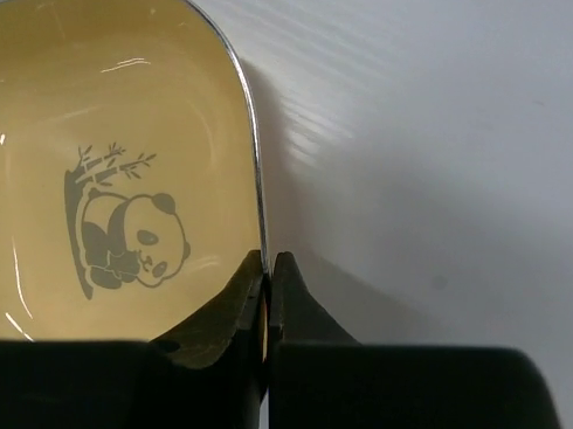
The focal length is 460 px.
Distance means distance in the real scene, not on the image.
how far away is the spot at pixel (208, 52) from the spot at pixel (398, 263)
They're about 100 mm apart.
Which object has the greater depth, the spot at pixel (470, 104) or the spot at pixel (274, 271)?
Probably the spot at pixel (470, 104).
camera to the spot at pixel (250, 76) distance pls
Depth: 164 mm.
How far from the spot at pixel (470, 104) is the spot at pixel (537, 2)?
Somewhere around 41 mm.
